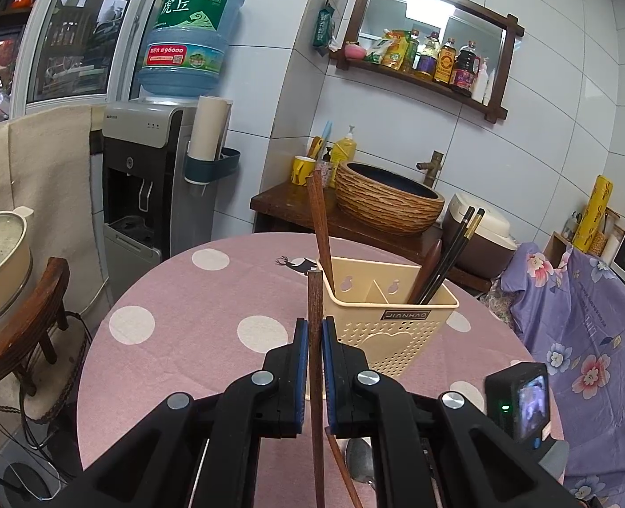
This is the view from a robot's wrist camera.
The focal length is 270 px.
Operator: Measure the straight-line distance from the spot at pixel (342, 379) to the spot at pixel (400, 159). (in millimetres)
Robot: I'd say 1145 mm.
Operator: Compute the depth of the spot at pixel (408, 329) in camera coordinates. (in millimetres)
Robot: Somewhere near 245 mm.
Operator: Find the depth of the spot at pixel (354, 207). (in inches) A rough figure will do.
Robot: 32 in or so.
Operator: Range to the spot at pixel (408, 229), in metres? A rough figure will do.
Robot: I'd estimate 0.79 m.
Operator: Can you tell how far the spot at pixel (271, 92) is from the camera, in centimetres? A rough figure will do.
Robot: About 72 cm.
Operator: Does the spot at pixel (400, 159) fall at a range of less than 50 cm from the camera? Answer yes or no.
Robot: No.
